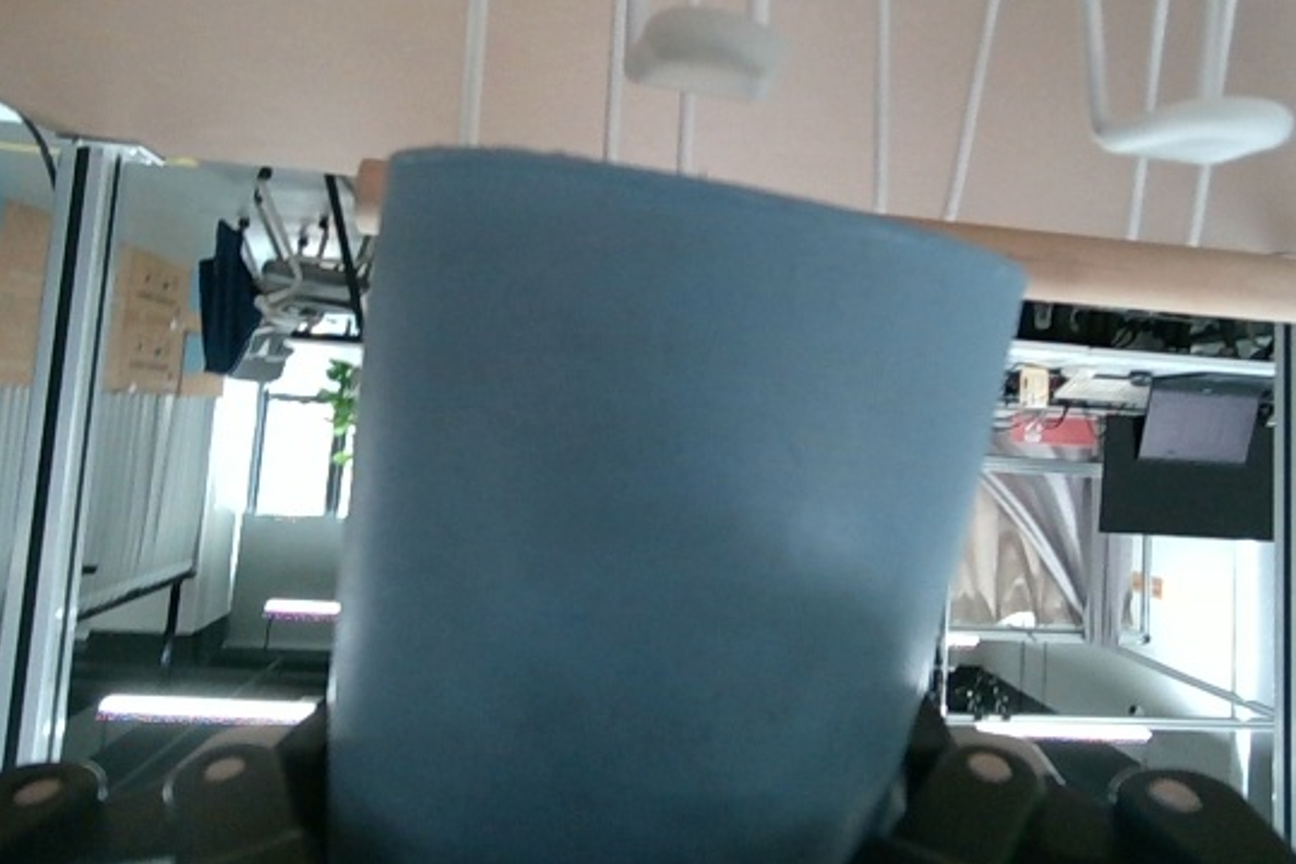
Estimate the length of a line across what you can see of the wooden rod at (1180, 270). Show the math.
Real span ≈ 1.3 cm
Endpoints: (1177, 312), (1183, 246)
Span in pixels = √((1183 − 1177)² + (312 − 246)²) = 66 px
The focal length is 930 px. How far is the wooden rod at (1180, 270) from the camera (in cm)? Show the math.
Depth = focal length × real span ÷ span in pixels = 930 × 1.3 ÷ 66 = 18.3 cm
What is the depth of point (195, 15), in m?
0.508
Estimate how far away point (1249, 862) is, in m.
0.092
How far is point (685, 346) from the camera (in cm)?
9.3
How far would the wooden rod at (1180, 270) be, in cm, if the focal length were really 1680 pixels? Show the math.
Depth = focal length × real span ÷ span in pixels = 1680 × 1.3 ÷ 66 = 33.1 cm
